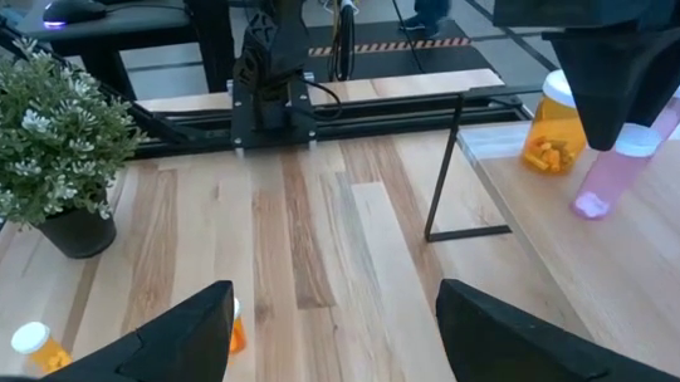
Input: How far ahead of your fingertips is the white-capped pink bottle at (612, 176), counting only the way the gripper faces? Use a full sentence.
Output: Only counting the approach direction, the white-capped pink bottle at (612, 176) is forward of the fingertip plane by 15.5 centimetres.
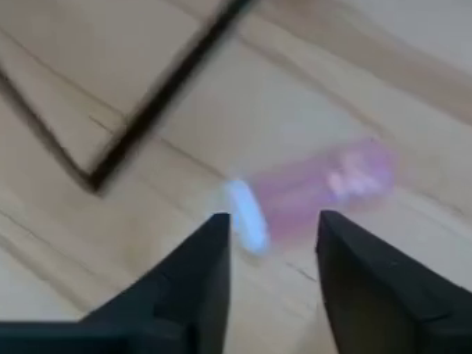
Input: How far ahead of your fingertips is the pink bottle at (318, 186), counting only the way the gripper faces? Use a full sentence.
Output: Only counting the approach direction, the pink bottle at (318, 186) is forward of the fingertip plane by 7.2 centimetres.
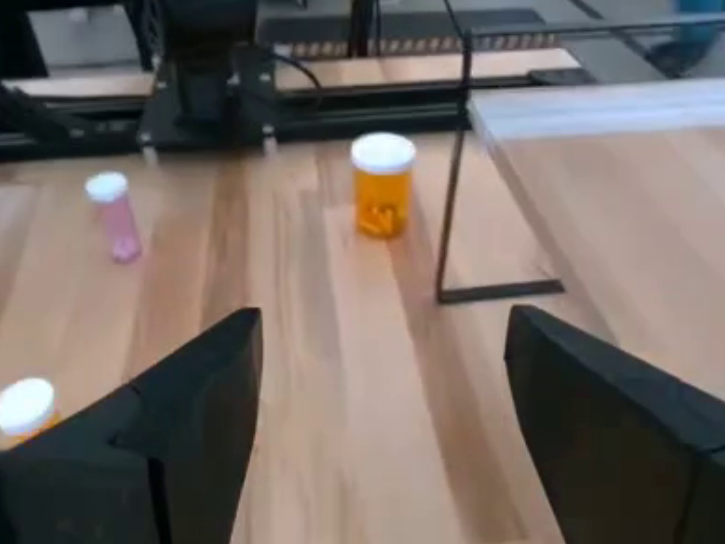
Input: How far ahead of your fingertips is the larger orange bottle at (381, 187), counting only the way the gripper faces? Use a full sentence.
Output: Only counting the approach direction, the larger orange bottle at (381, 187) is forward of the fingertip plane by 31.4 centimetres.
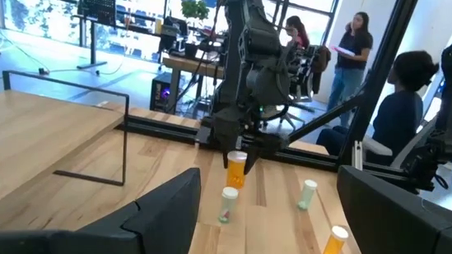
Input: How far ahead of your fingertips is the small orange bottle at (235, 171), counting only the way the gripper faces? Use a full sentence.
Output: Only counting the approach direction, the small orange bottle at (235, 171) is forward of the fingertip plane by 37.5 centimetres.
